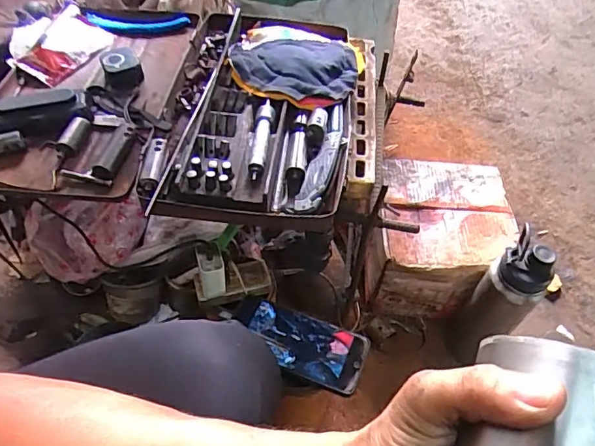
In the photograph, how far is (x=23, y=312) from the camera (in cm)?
80.2

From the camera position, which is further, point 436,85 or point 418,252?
point 436,85

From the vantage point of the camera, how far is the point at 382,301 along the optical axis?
0.814m

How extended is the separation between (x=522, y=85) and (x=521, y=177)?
0.346 metres

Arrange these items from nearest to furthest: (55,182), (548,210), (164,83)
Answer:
(55,182), (164,83), (548,210)

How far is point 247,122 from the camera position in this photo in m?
0.561

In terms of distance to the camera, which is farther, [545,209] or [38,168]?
[545,209]

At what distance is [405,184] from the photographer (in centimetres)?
81.2

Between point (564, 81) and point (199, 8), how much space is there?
1056mm

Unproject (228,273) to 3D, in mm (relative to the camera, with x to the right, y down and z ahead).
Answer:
(-92, 67, 657)

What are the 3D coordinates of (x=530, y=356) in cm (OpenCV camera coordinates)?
(9.6, 5.5, 19.7)

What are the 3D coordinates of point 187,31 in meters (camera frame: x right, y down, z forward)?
(-0.156, -0.274, 0.709)

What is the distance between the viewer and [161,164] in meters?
0.532

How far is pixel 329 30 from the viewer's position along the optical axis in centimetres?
70.0

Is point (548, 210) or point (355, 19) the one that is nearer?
point (355, 19)

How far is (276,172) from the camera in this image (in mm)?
514

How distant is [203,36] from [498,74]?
90.8 centimetres

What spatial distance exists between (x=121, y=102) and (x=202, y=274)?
0.236 m

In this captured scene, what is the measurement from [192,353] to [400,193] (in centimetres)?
53.3

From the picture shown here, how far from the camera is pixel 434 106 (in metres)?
1.238

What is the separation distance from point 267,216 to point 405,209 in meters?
0.363

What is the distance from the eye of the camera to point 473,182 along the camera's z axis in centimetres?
81.7

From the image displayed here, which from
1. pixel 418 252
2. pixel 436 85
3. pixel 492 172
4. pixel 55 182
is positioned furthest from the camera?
pixel 436 85
